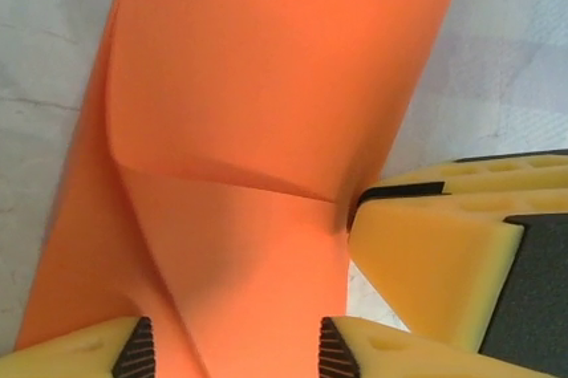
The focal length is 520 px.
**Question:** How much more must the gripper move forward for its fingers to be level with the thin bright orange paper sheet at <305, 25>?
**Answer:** approx. 3.9 cm

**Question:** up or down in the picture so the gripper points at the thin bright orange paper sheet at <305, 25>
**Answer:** up

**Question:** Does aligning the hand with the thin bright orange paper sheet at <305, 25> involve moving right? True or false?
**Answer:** true

